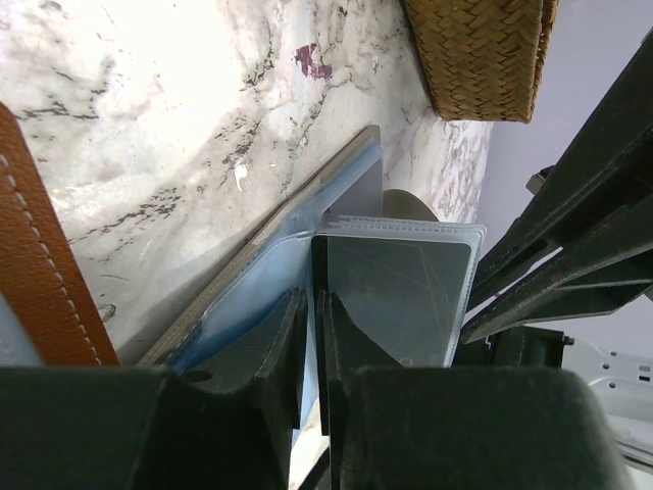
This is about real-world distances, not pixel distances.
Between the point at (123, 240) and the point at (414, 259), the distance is 91 millimetres.
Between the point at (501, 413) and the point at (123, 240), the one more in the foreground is the point at (501, 413).
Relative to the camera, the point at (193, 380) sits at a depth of 71 millimetres.
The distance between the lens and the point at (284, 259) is 133 millimetres.
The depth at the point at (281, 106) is 124 millimetres.
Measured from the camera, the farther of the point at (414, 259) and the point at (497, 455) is the point at (414, 259).
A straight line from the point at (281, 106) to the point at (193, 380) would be 87 millimetres long.
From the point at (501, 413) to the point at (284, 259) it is 106 millimetres.
